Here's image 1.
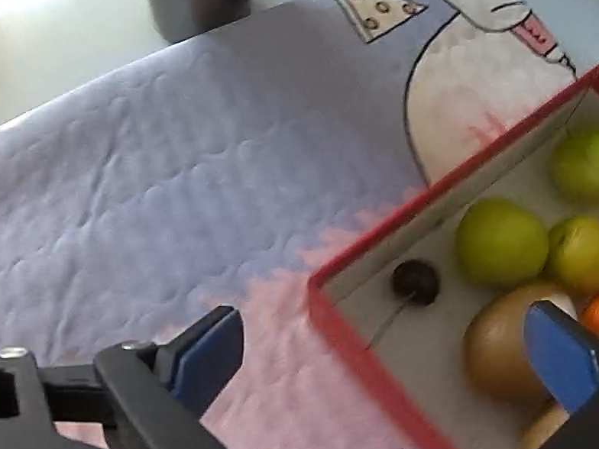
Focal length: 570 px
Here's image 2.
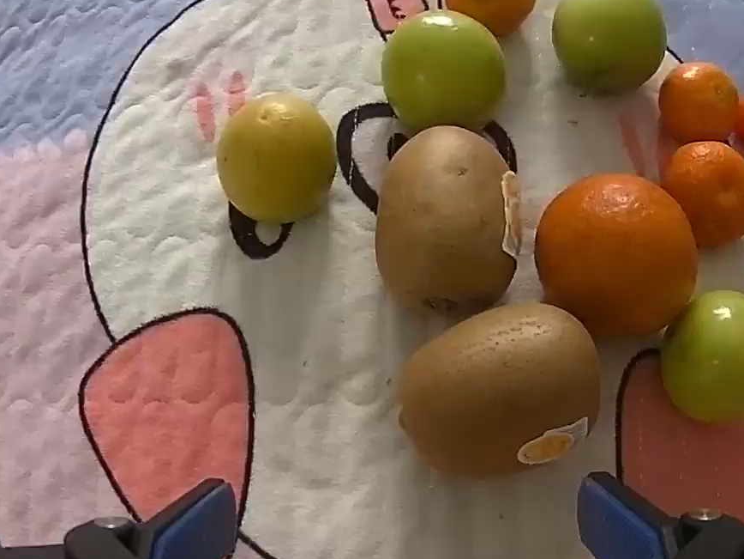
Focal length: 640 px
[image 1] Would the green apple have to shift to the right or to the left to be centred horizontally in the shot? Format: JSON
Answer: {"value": "left"}
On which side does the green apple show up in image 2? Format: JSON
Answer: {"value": "right"}
